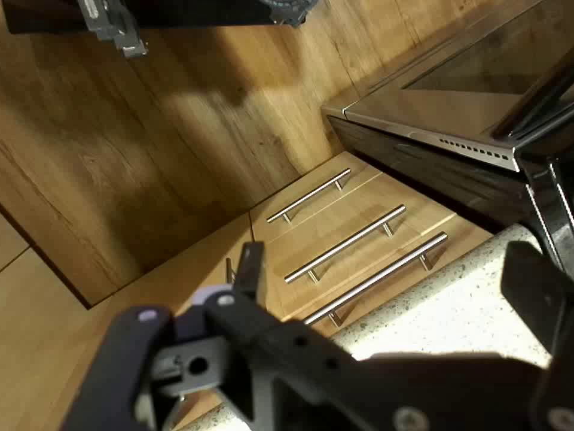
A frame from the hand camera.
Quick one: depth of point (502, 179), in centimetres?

Along the camera's viewing axis, point (502, 179) is 44.8 cm out.

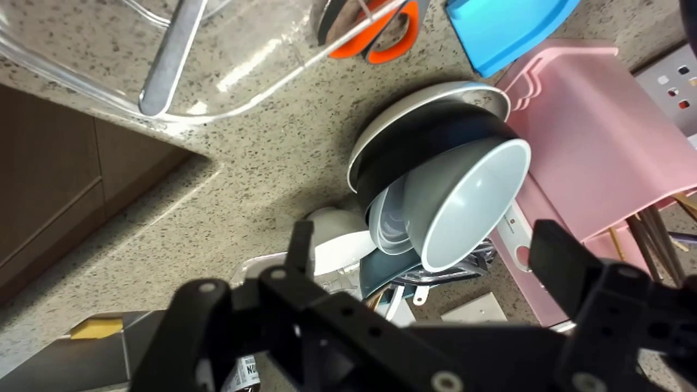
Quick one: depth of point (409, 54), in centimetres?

Along the camera's viewing axis, point (409, 54) is 31.9 cm out.

